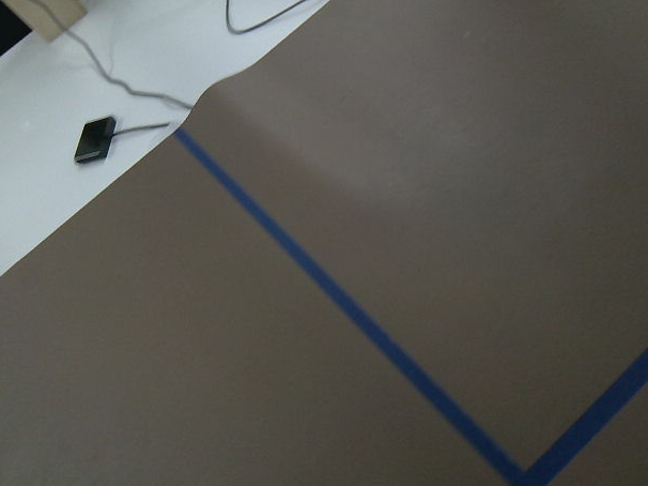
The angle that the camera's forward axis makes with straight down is 36 deg.
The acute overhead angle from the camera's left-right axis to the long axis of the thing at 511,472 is 51 deg.
